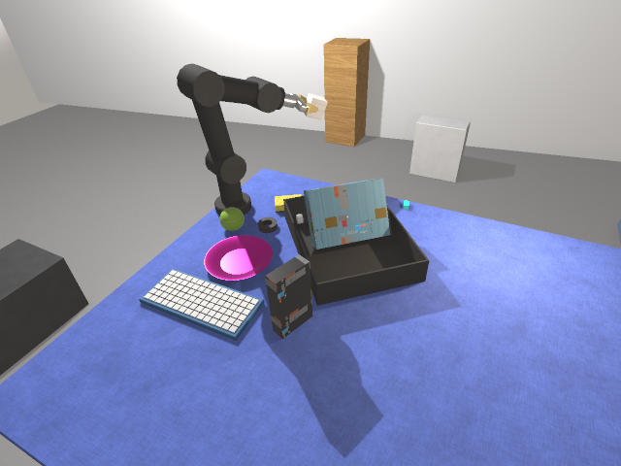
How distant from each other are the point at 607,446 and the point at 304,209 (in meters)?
0.94

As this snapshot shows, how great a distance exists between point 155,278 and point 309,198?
0.48m

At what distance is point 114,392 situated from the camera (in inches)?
32.78

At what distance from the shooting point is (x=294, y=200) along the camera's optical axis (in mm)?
1274

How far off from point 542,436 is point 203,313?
759mm

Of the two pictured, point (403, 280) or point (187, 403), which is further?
point (403, 280)

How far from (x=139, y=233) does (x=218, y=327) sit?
198.4 centimetres

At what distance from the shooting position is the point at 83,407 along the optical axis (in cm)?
80.9

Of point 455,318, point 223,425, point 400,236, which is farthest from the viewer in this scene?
point 400,236

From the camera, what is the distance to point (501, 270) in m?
1.08

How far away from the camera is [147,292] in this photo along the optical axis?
3.421 feet

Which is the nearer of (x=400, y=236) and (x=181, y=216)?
(x=400, y=236)

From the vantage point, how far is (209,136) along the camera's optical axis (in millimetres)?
1162

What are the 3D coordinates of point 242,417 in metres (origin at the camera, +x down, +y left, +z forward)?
(0.365, 0.135, 0.779)

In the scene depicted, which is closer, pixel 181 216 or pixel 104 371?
pixel 104 371

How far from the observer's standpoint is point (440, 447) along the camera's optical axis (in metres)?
0.72

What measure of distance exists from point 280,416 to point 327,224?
1.731ft

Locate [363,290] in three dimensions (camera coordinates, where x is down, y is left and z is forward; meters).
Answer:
(0.148, -0.136, 1.015)

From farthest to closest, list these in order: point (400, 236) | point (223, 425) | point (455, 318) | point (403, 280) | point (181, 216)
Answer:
1. point (181, 216)
2. point (400, 236)
3. point (403, 280)
4. point (455, 318)
5. point (223, 425)

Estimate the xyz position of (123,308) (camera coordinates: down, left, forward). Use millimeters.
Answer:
(194, 483, 1021)

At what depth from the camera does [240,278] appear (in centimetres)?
106.7

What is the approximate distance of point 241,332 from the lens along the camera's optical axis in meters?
0.94

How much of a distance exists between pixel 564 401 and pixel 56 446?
987mm
